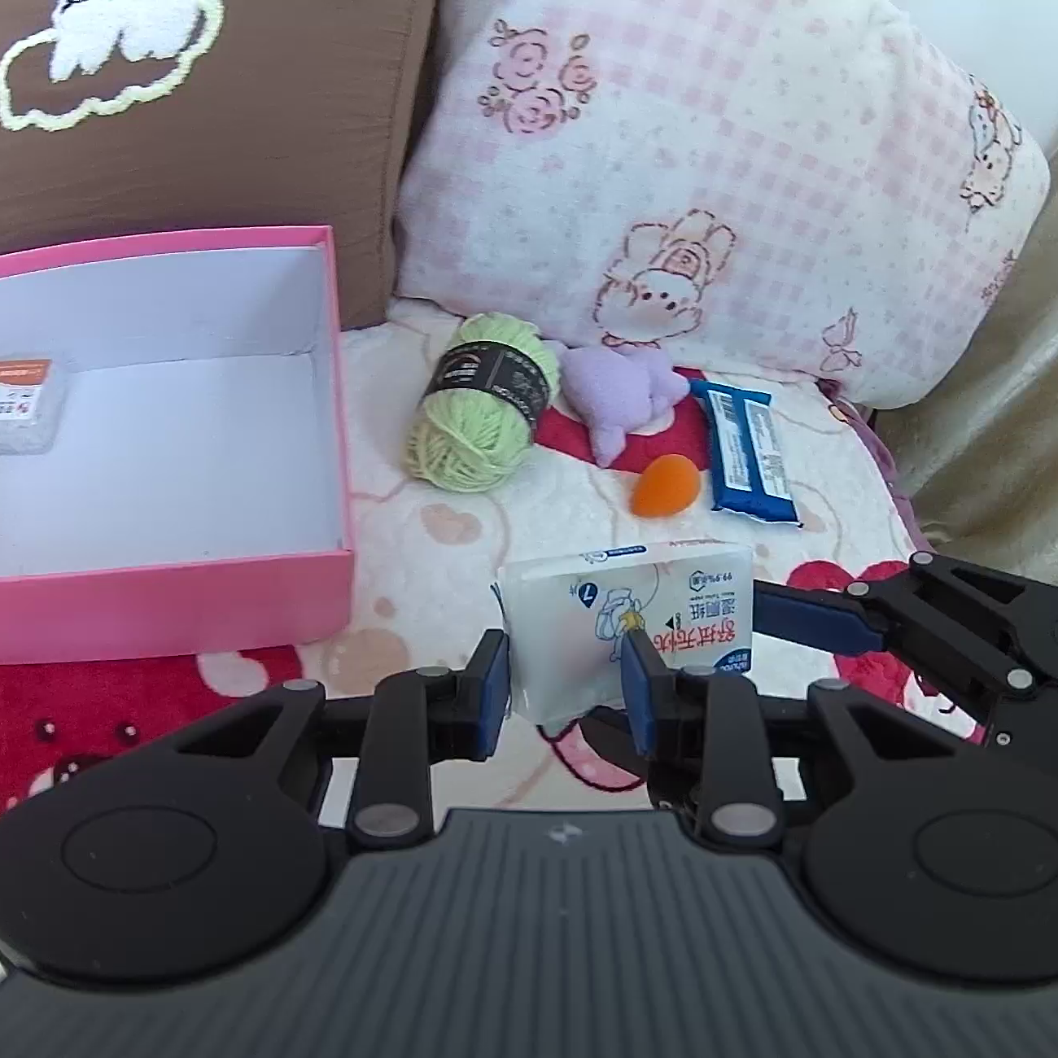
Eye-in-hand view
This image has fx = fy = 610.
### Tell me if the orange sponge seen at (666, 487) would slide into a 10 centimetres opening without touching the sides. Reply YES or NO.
YES.

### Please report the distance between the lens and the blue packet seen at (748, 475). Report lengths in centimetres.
Somewhere near 45.1 centimetres.

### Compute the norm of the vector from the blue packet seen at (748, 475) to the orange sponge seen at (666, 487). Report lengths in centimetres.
roughly 8.5 centimetres

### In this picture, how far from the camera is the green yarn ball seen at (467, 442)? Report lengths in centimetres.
Close to 33.5 centimetres.

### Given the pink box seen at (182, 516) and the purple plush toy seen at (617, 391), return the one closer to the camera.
The pink box, by the look of it.

